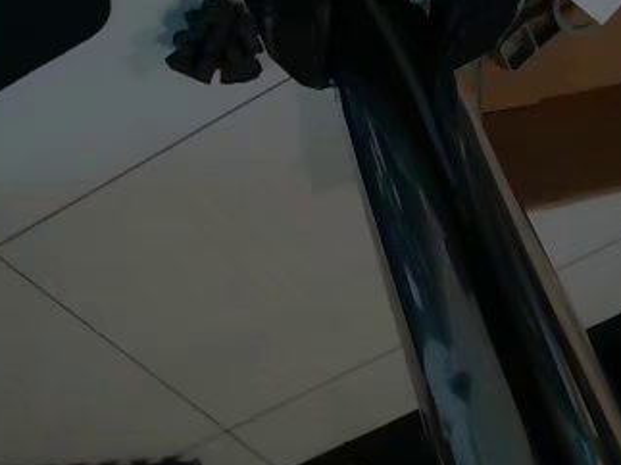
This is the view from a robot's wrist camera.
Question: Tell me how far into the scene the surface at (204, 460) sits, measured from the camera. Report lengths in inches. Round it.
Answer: About 48 inches.

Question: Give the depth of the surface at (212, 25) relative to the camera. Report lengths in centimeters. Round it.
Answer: The surface at (212, 25) sits about 67 centimeters away.

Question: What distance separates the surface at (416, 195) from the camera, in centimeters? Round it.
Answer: 9 centimeters from the camera.

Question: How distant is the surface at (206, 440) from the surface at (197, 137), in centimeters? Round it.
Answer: Straight line: 56 centimeters.

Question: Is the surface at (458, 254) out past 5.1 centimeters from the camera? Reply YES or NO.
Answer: YES.

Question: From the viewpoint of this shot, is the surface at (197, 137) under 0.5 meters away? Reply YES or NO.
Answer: NO.

